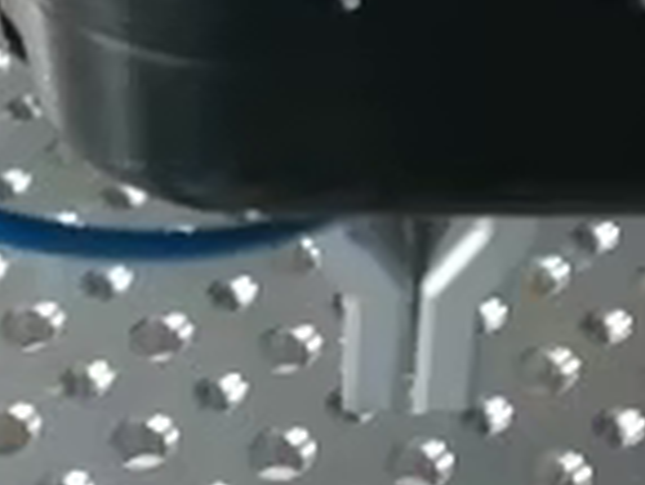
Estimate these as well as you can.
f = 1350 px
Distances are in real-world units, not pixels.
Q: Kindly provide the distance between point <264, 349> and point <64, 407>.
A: 32 mm
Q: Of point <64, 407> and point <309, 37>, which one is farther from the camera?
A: point <64, 407>
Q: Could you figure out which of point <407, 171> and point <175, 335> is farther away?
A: point <175, 335>
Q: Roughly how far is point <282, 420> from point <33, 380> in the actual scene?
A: 38 mm
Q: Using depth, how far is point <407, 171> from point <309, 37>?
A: 12 mm
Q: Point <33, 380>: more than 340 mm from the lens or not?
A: no
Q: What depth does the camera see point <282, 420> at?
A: 198 mm
